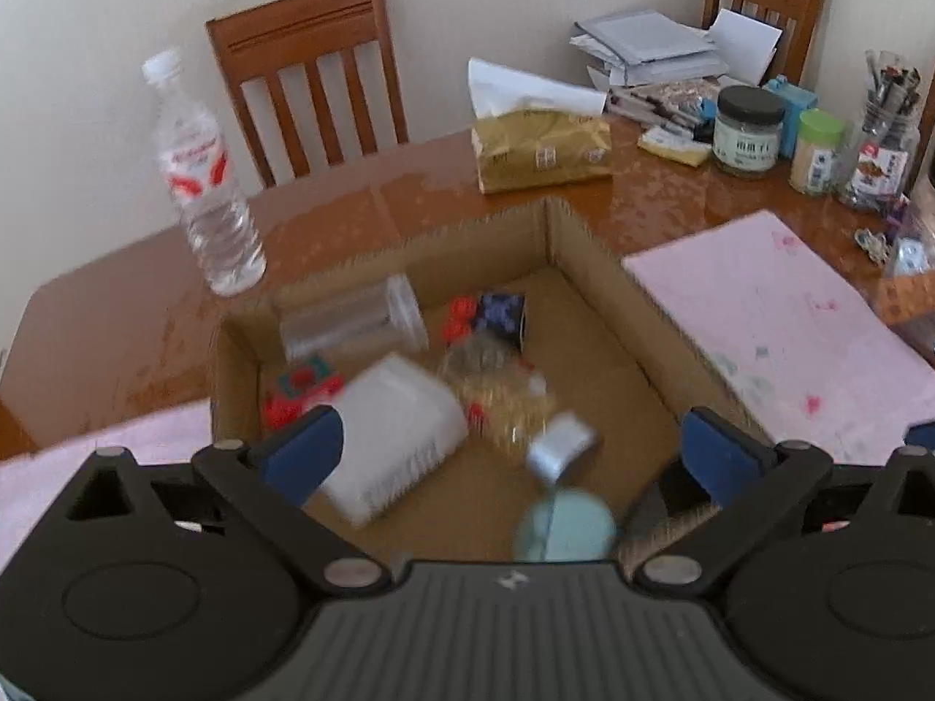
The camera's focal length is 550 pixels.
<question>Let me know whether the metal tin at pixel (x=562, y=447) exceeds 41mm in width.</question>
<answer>no</answer>
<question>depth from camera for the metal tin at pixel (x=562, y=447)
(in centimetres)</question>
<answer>Approximately 25.0cm.</answer>
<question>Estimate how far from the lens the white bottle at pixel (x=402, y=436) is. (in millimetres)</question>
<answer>Close to 261mm.</answer>
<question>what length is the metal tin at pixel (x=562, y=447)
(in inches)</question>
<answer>Roughly 1.4in.</answer>
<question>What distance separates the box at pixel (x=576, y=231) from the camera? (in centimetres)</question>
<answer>Looks like 35.6cm.</answer>
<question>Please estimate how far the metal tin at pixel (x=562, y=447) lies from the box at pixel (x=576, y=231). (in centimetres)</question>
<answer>About 15.5cm apart.</answer>
